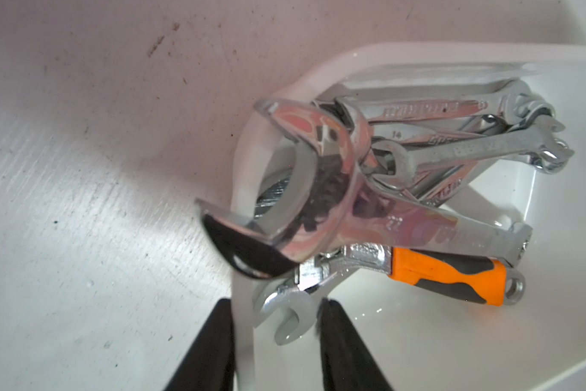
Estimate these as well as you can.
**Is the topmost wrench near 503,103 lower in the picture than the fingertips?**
no

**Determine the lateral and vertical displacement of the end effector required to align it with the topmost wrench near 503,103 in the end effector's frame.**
right by 0.136 m, then up by 0.036 m

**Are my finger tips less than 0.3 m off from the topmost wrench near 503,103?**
yes

